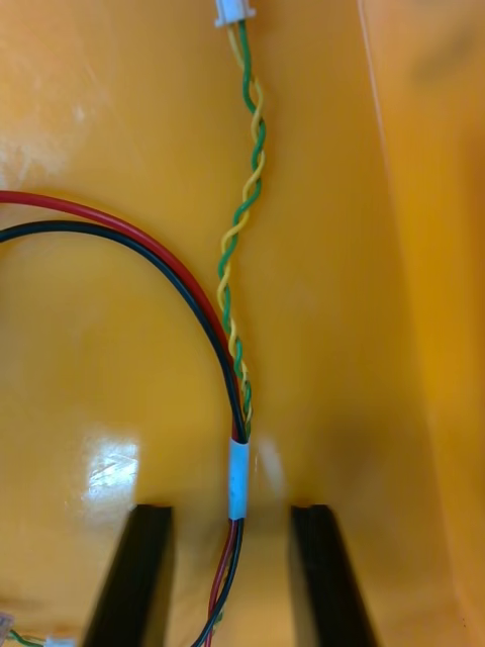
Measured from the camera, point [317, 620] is 75 mm away.
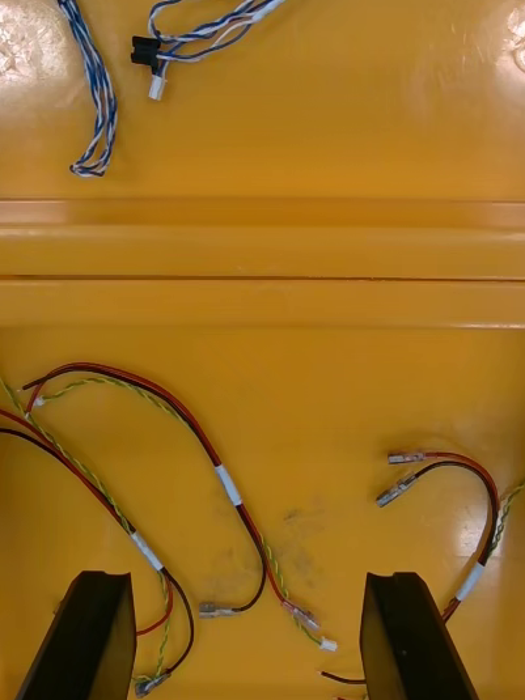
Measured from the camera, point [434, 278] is 155 mm away.
